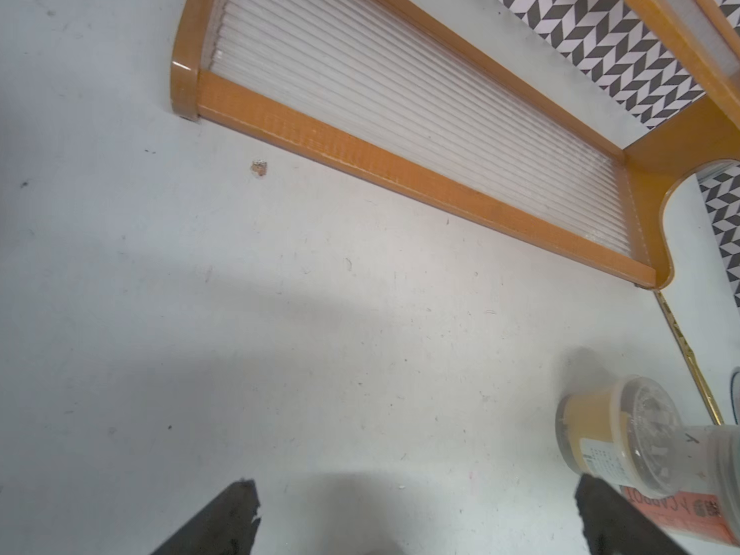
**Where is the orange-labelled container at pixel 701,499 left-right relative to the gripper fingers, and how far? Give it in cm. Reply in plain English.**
Lining my fingers up with the orange-labelled container at pixel 701,499 takes a sideways move of 23 cm right.

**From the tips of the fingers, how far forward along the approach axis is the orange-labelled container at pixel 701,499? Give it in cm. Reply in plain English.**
Along the tool axis, the orange-labelled container at pixel 701,499 sits beyond the tool tip by 9 cm.

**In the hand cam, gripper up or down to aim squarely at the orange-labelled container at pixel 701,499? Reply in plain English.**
In my own camera frame, to point at the orange-labelled container at pixel 701,499 I have to go down.

